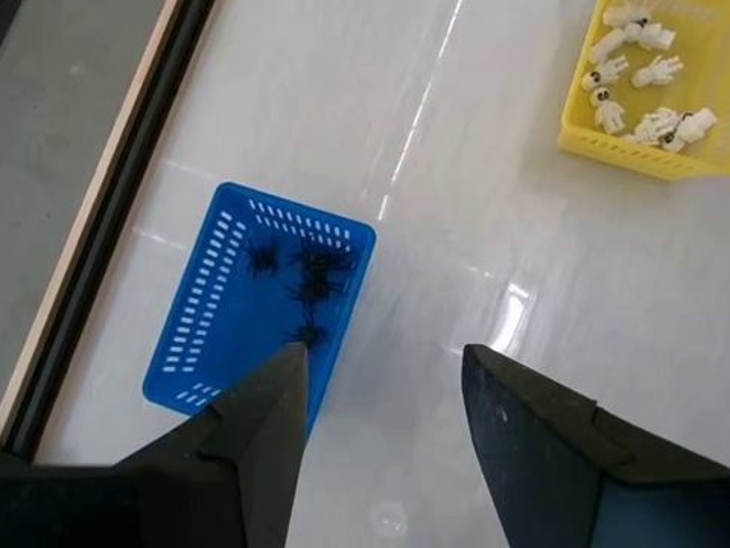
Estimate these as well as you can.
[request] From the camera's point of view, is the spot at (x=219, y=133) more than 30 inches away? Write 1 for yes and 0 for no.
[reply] 0
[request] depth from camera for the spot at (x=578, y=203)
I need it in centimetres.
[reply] The camera is 37.5 centimetres from the spot at (x=578, y=203).
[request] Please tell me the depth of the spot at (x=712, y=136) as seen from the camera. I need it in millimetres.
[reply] Roughly 348 millimetres.
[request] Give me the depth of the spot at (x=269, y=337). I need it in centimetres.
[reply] It's about 36.6 centimetres away.
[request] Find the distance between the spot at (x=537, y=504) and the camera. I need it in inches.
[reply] 3.0 inches.
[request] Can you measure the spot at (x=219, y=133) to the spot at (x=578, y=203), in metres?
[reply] ~0.285 metres
